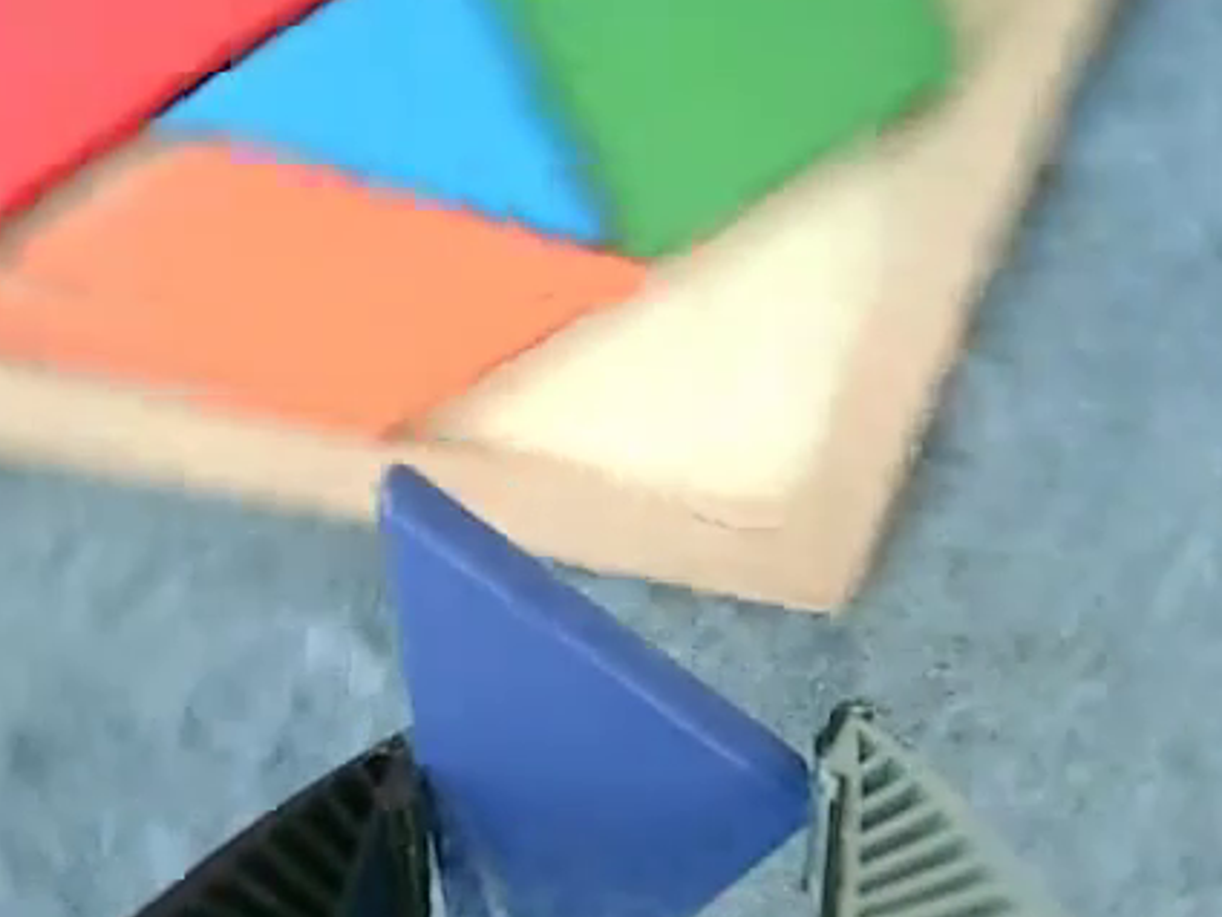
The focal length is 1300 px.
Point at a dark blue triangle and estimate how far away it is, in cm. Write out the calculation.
Position in the image: (606, 794)
Edges: (427, 776), (747, 716)
Apparent size = sqrt((747 - 427)^2 + (776 - 716)^2) = 326 px
Physical size: about 2.9 cm
Distance = focal length * physical size / apparent size = 1300 * 2.9 / 326 = 11.6 cm
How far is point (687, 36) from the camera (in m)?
0.124
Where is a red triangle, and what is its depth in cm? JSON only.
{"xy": [82, 4], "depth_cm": 12.4}
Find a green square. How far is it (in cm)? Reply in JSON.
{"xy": [727, 33], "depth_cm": 12.3}
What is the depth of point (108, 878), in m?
0.178
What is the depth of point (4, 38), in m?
0.126
